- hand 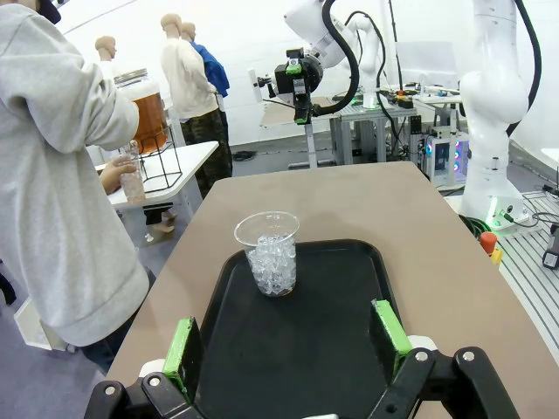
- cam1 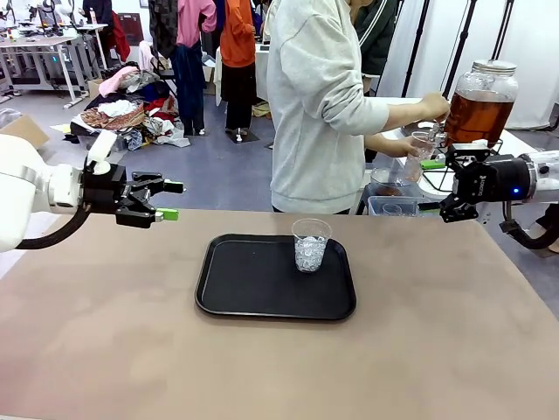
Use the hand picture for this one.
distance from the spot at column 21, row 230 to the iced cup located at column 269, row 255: 0.4 metres
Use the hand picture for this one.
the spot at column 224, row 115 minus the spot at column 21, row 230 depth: 2.1 metres
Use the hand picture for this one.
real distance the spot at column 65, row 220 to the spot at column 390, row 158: 2.5 metres
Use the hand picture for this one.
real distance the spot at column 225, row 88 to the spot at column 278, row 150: 1.6 metres
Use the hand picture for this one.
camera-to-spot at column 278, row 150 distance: 3.9 metres
